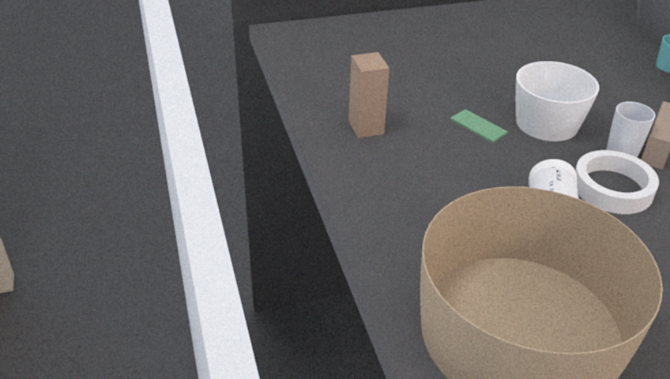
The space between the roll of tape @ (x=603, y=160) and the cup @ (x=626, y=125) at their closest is 9 millimetres.
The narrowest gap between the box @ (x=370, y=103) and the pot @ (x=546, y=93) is 181 millimetres.
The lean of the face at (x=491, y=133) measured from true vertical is 90°.
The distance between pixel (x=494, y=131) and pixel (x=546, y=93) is 112 millimetres.
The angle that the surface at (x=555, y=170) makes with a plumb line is 83°.
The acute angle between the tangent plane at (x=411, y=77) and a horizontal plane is 0°.
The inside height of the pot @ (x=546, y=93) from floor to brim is 64 millimetres.
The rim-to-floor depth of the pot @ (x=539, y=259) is 95 millimetres.
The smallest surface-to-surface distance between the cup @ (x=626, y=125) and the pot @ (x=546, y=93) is 32 millimetres.
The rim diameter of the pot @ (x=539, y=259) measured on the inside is 214 millimetres.
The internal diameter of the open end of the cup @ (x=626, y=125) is 45 millimetres.
